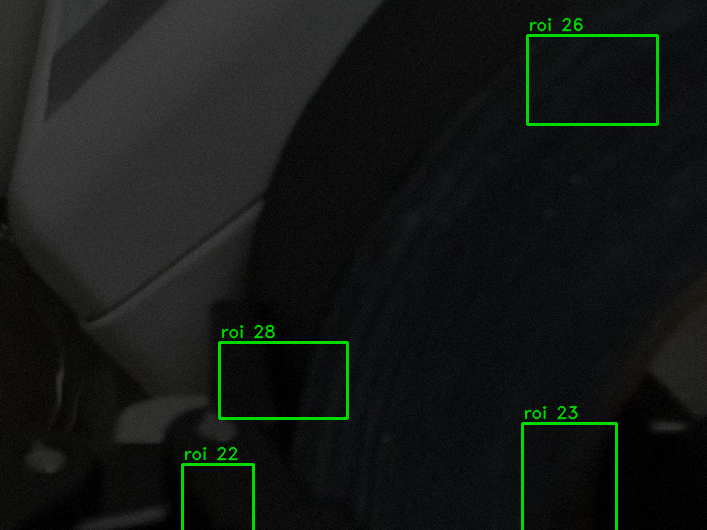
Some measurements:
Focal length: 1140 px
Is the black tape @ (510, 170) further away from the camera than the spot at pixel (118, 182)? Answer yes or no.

No.

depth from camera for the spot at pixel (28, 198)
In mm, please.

About 172 millimeters.

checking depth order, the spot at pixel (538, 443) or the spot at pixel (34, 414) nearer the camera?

The spot at pixel (538, 443).

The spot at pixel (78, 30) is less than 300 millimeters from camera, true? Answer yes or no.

Yes.

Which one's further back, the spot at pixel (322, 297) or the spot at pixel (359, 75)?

The spot at pixel (359, 75).

